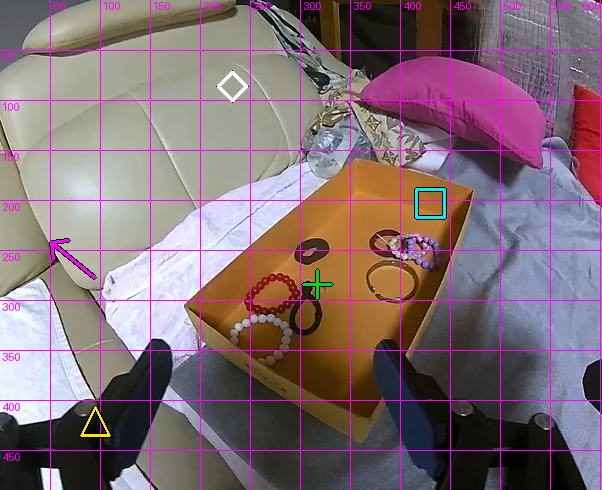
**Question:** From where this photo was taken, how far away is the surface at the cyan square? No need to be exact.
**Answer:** 461 mm

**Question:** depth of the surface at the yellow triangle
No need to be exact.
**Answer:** 59 mm

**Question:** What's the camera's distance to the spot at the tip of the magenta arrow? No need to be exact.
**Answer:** 388 mm

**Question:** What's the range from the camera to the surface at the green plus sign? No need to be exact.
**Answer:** 368 mm

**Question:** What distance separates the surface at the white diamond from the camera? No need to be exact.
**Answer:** 552 mm

